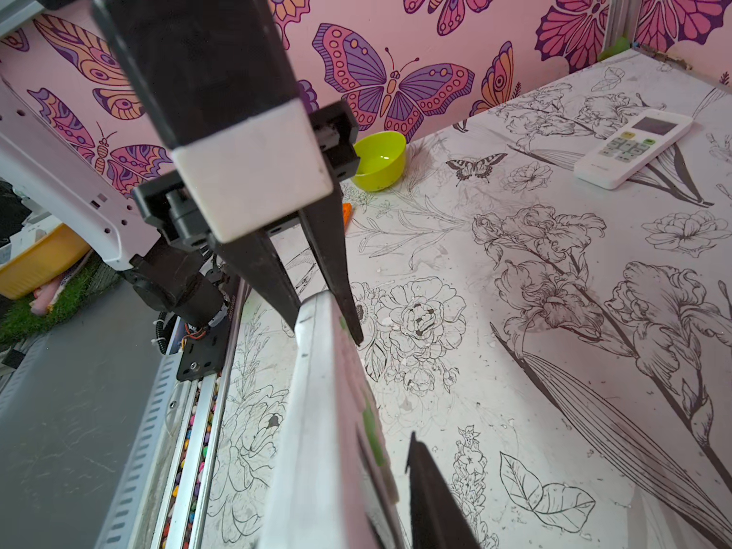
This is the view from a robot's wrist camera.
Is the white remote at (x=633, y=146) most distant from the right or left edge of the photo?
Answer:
left
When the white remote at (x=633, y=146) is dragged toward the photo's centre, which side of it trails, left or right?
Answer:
right
